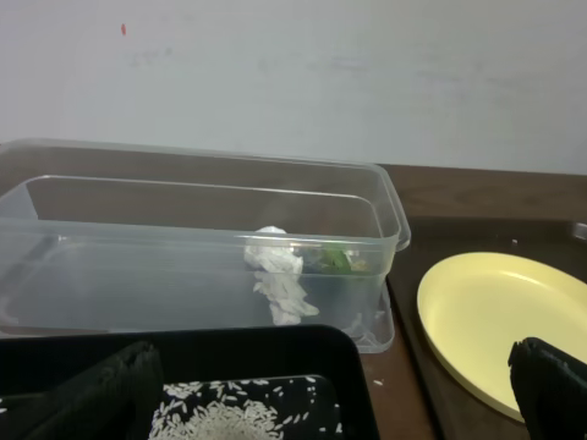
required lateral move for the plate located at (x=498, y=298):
Right
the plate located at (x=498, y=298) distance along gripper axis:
8.9 in
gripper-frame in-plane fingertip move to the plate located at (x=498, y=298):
6.0 in right; 6.1 in down
